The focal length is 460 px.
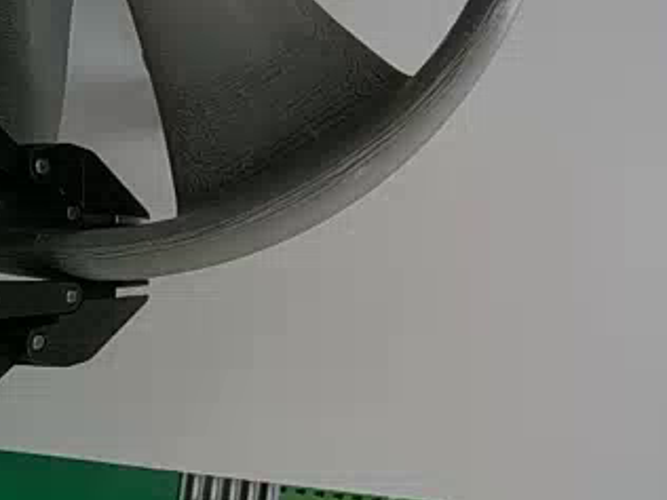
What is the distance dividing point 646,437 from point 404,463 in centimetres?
18.3

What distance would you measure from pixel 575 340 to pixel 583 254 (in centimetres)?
6.7

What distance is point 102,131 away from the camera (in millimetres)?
357

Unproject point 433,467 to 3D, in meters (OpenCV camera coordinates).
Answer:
(0.074, 0.160, 0.333)

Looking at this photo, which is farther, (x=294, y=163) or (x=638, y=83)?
(x=638, y=83)

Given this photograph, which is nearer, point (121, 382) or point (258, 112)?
point (258, 112)

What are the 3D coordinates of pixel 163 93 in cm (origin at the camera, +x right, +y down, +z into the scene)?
(-5.2, -4.8, 14.0)

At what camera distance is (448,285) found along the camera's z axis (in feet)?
1.14

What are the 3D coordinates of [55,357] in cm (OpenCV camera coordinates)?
(-7.2, 2.8, 11.7)

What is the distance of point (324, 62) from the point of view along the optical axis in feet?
0.46

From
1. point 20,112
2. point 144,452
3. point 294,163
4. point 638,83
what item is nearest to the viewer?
point 294,163

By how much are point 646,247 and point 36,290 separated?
39.9cm

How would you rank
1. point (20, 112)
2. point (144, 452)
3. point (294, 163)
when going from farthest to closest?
point (144, 452) > point (20, 112) > point (294, 163)

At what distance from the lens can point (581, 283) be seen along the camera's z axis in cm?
34.9

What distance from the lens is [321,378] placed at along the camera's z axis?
0.34 m

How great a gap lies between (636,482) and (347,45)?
1.231 feet

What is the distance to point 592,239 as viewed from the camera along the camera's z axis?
353 millimetres

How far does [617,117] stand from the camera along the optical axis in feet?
1.20

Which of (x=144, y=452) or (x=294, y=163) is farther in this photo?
(x=144, y=452)

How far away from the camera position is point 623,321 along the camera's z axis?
34.6 centimetres

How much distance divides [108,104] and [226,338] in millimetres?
208

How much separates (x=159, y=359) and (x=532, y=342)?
0.923ft

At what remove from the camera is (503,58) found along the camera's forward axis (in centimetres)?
36.8
